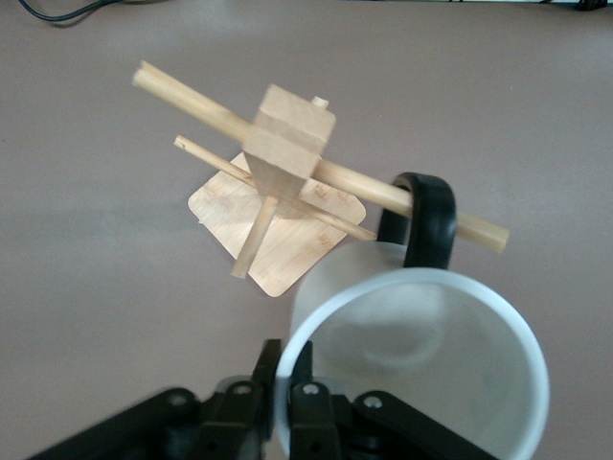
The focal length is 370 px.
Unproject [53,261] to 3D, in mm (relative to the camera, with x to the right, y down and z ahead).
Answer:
(-307, 32, 440)

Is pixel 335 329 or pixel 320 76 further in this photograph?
pixel 320 76

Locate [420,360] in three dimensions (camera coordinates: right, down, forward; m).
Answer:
(0.055, 0.063, 0.184)

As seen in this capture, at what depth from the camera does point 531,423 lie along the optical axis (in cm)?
13.0

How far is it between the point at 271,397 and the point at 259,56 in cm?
44.0

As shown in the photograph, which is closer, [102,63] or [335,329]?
[335,329]

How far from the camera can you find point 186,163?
0.456 m

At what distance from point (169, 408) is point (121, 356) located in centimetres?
39.9

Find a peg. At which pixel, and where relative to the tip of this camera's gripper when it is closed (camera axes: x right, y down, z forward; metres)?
(345, 177), offset (0.024, -0.084, -0.019)

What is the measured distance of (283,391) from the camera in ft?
0.416

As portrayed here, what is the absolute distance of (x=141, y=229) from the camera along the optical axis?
45.0cm

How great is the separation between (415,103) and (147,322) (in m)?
0.436

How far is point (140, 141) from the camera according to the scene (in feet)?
1.481

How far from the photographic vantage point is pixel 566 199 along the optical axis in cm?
50.0

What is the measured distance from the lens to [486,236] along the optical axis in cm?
13.3

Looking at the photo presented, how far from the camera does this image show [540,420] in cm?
12.9

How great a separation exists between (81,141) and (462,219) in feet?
1.528

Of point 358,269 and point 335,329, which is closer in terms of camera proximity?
point 358,269
